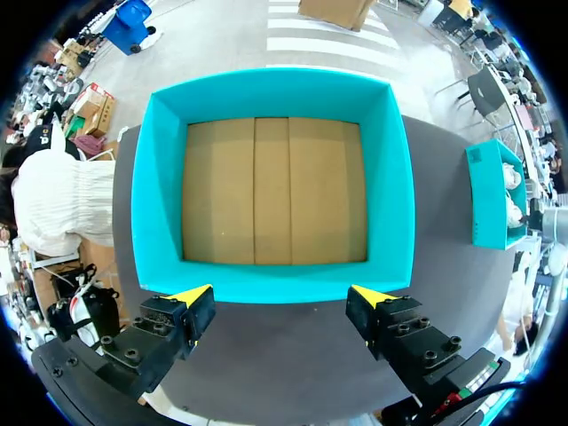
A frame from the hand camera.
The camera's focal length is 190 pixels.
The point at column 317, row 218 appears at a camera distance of 0.33 m.
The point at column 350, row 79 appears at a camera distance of 0.20 m.
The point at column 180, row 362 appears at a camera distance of 0.34 m.
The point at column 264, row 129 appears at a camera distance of 0.33 m.
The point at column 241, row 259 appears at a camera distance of 0.33 m.
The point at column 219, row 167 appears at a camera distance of 0.33 m.
